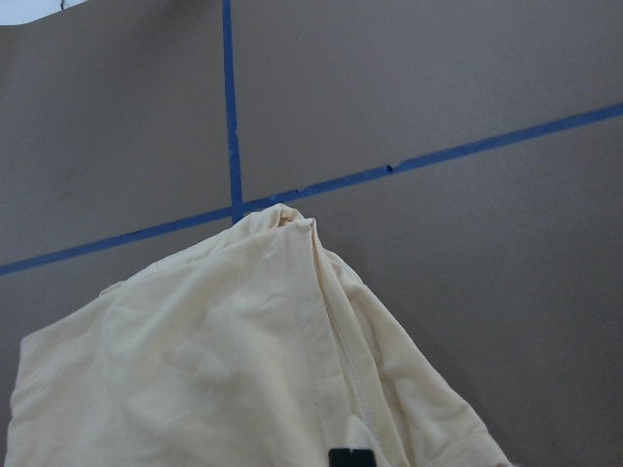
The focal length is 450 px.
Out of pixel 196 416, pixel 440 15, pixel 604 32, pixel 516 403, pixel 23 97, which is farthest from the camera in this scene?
pixel 23 97

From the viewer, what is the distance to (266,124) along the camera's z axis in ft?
1.34

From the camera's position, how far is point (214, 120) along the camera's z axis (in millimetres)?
429

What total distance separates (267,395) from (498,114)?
26.7 cm

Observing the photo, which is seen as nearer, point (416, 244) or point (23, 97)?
point (416, 244)

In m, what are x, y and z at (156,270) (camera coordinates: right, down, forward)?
(-0.116, 0.029, 0.335)

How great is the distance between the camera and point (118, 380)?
0.30 meters

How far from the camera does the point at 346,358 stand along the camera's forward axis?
278 millimetres

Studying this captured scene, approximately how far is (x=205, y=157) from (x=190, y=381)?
0.666 feet

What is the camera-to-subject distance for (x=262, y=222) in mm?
333

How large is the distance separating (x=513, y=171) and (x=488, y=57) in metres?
0.12

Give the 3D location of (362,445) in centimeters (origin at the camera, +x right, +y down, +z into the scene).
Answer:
(2.8, 11.8, 24.9)

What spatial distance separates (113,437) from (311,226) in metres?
0.19

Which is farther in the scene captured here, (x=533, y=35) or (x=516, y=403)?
(x=533, y=35)

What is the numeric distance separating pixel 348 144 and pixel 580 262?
0.619 ft

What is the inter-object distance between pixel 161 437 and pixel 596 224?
306 millimetres

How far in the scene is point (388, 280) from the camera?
30.5 cm

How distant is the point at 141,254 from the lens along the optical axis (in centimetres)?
37.2

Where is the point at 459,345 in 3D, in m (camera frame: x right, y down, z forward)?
(0.090, 0.070, 0.275)

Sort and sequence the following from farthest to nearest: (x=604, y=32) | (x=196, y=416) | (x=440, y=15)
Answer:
(x=440, y=15) > (x=604, y=32) > (x=196, y=416)

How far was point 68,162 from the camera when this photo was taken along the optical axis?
17.87 inches

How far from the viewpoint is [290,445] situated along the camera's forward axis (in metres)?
0.26

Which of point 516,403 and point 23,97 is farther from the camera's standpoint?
point 23,97
